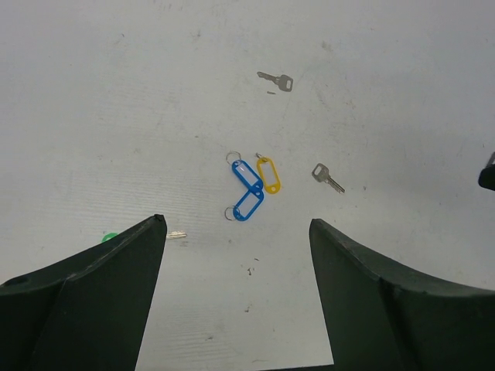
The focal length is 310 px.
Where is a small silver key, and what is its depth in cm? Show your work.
Position in the image: (322, 175)
Endpoints: (314, 166), (341, 193)
Apparent size = √((341 - 314)² + (193 - 166)²) = 38 px
Actual size ≈ 5.0 cm
Depth = focal length × actual size / apparent size = 310 × 5.0 / 38 = 40.8 cm
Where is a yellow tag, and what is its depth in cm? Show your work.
Position in the image: (265, 166)
Endpoints: (261, 156), (275, 192)
Apparent size = √((275 - 261)² + (192 - 156)²) = 39 px
Actual size ≈ 5.0 cm
Depth = focal length × actual size / apparent size = 310 × 5.0 / 39 = 39.7 cm
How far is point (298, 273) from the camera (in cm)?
37.2
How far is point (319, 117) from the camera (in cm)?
42.8
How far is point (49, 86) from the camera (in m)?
0.341
